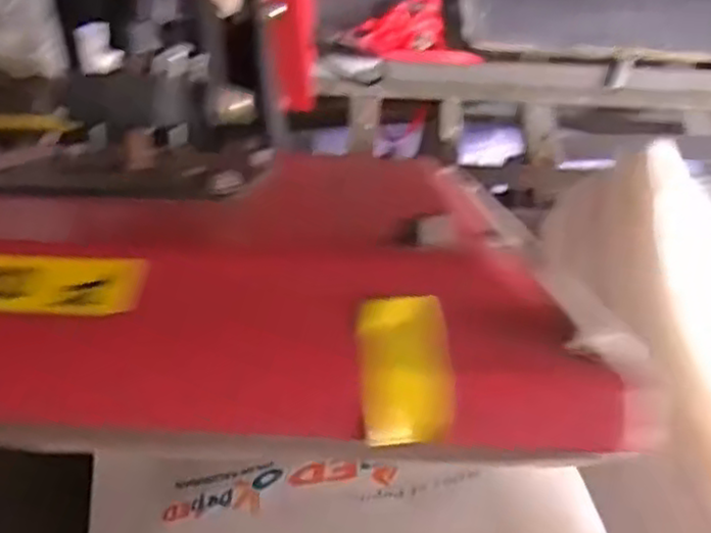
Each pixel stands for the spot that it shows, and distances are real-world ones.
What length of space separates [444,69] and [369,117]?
0.456 feet

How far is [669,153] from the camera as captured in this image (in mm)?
647

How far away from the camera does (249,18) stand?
1.807 ft

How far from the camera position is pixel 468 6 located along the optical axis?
1.132 m

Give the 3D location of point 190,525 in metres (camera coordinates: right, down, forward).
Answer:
(-0.112, 0.175, 0.490)

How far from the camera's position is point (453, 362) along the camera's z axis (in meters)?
0.187

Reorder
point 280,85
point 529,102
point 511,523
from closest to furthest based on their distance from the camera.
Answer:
point 511,523, point 280,85, point 529,102

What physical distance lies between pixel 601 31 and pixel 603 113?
0.536 ft

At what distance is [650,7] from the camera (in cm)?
120.1

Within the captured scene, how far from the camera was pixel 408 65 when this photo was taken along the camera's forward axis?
1059mm

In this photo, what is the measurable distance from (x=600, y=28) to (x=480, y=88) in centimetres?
25.9

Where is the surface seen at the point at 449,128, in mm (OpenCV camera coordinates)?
(128, -190, 996)

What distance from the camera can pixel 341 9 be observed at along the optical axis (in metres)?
1.161

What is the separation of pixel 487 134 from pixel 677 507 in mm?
1383

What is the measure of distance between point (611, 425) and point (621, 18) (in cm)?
114.6

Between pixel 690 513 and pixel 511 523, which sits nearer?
pixel 511 523

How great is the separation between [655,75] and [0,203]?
0.997 meters

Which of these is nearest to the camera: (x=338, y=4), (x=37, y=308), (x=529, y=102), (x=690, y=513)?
(x=37, y=308)

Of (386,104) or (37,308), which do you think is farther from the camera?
(386,104)

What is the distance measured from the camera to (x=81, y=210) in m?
0.342

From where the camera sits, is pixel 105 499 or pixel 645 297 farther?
pixel 645 297

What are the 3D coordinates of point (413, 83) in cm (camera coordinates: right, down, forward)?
(8.4, -27.0, 106.4)

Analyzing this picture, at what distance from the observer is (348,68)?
3.431 ft
